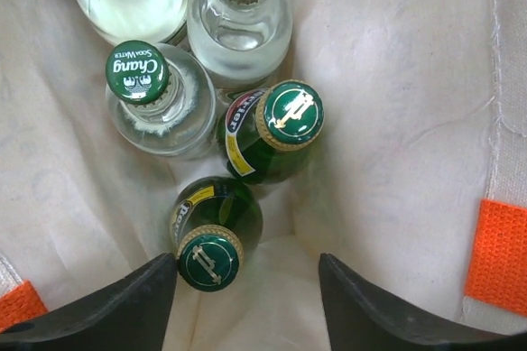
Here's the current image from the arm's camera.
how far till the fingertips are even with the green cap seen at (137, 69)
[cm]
6.5cm
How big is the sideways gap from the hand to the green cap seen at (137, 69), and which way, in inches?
Left: 1.8in
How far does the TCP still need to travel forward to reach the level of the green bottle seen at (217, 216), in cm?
5.0cm
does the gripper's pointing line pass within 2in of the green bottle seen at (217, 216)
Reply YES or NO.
YES
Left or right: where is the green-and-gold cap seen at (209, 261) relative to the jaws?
Left
